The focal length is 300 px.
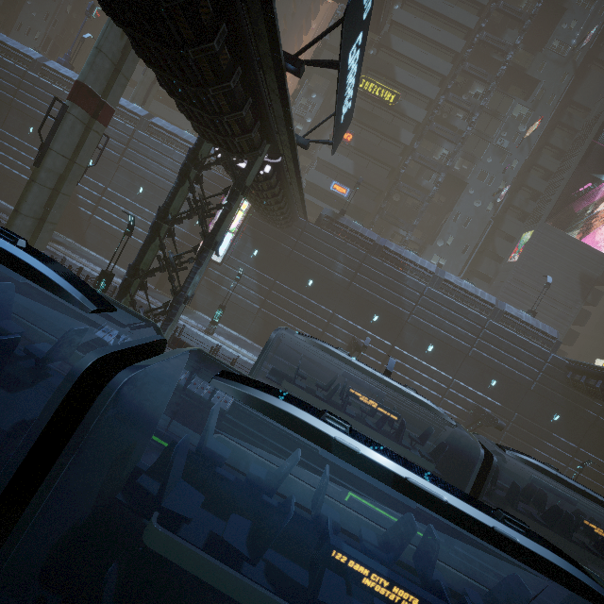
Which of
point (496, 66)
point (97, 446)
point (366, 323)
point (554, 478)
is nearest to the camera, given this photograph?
point (97, 446)

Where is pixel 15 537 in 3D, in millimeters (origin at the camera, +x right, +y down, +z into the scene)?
(-3044, 2502, 3209)

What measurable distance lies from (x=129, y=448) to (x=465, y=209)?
142 feet

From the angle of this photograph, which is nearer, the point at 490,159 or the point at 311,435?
the point at 311,435

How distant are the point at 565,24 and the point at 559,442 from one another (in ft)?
158

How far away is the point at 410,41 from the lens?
1409 inches

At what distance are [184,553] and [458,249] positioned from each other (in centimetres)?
4212

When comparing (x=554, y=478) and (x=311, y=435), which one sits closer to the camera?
(x=311, y=435)

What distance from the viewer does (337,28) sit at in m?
37.5

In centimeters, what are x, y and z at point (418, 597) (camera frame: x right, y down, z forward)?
(121, 306, 312)

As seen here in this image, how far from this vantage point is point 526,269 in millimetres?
36594

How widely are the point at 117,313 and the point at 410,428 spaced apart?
2480cm

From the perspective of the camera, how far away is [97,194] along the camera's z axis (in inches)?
1106

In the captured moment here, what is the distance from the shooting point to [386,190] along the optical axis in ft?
127

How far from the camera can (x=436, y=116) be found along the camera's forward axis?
38.3 m

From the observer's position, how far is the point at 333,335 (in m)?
27.2

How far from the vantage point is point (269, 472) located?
5.20 m

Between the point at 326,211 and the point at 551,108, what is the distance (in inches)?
1349

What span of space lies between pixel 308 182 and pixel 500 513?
37.0 m

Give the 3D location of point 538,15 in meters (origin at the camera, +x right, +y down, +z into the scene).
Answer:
(30.73, -37.23, 39.25)

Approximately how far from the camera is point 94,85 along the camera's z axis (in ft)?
50.1

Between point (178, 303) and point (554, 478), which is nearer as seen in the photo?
point (554, 478)

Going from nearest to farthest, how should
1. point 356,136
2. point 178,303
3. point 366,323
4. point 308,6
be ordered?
point 178,303
point 366,323
point 356,136
point 308,6
